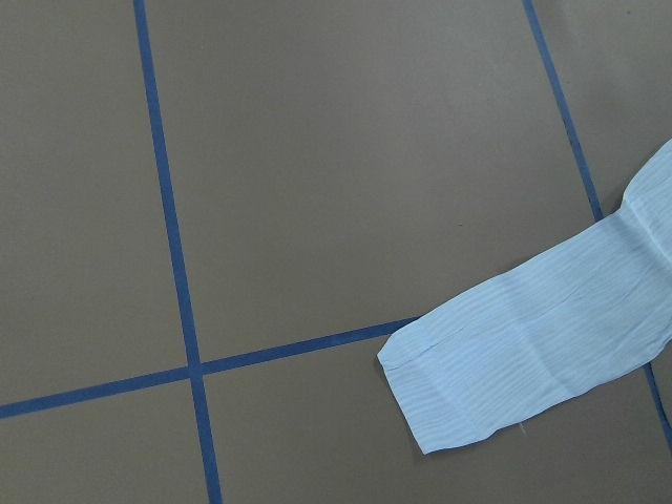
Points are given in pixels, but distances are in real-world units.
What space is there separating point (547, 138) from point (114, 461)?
0.488 m

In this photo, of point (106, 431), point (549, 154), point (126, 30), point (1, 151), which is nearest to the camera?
point (106, 431)

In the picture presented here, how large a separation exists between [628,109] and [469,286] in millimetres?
268

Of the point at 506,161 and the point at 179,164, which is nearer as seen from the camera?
the point at 179,164

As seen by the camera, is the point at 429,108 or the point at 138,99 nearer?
the point at 138,99

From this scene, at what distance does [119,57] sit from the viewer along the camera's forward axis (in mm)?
450

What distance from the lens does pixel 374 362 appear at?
16.59 inches

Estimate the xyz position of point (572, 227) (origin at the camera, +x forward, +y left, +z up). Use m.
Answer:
(0.474, -0.229, 0.027)

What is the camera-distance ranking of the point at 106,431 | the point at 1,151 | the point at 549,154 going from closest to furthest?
the point at 106,431
the point at 1,151
the point at 549,154

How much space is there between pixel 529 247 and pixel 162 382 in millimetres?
350

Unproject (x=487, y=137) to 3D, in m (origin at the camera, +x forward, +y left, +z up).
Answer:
(0.483, -0.149, 0.117)

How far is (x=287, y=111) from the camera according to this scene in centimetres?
46.1

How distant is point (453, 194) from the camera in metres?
0.464

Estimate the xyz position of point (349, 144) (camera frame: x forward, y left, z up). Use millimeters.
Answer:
(462, -12, 105)

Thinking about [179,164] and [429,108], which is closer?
[179,164]

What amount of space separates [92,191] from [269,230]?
154mm

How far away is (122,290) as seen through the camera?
1.333 feet

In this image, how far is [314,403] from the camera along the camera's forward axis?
40.7 centimetres

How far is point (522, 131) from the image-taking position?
0.490 metres

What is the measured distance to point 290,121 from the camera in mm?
459

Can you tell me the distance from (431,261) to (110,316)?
0.916ft

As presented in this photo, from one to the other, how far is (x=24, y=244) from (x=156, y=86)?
7.05 inches

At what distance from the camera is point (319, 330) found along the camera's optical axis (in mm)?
421
